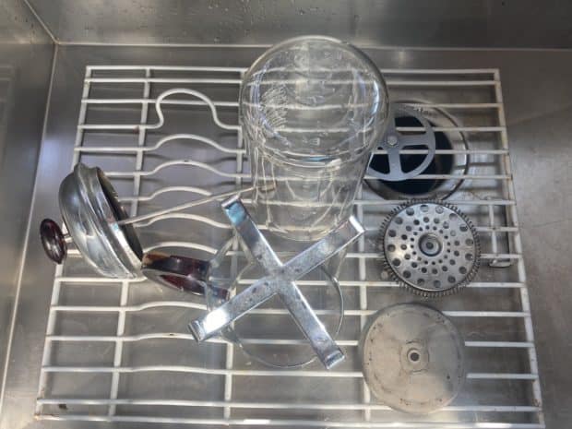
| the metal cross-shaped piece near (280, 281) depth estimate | 62.2 cm. |
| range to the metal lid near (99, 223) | 62.7 cm. |
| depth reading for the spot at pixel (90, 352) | 68.1 cm. |
